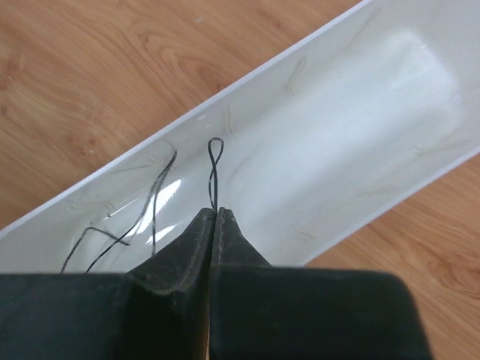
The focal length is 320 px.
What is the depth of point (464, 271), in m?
0.24
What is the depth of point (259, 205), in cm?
24.3
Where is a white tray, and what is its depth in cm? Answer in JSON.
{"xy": [409, 82], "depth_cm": 24.5}
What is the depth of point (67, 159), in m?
0.25
